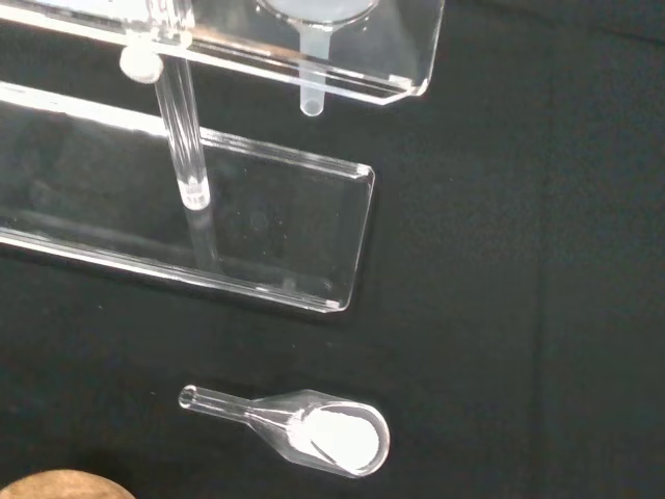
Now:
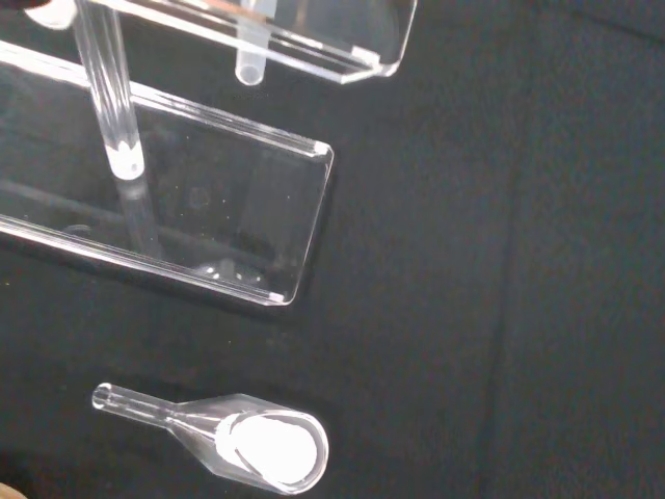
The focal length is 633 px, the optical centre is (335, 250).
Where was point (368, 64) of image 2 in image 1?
[402, 88]
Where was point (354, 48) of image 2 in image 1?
[390, 76]
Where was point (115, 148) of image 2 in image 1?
[186, 182]
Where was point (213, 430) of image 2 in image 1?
[286, 423]
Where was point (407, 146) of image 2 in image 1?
[441, 161]
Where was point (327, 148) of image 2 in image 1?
[369, 169]
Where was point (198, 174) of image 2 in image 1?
[256, 200]
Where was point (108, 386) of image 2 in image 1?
[193, 388]
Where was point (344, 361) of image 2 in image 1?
[397, 358]
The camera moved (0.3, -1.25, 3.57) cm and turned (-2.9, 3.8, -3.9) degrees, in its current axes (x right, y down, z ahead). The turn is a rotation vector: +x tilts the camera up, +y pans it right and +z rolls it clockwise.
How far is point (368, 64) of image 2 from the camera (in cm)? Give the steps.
Same point in image 1: (402, 88)
Lens distortion: small
Without the rotation = (402, 88) rotated by (2.9, -3.8, 3.9) degrees = (372, 58)
Parallax in y = 58 - 64 = -6 px, too small to triangulate
Depth by eye ~ 15.5 cm
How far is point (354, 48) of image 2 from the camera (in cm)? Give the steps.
Same point in image 1: (390, 76)
Lens distortion: small
Without the rotation = (390, 76) rotated by (2.9, -3.8, 3.9) degrees = (361, 45)
Parallax in x = 361 - 354 = 7 px, too small to triangulate
Depth by eye ~ 15.5 cm
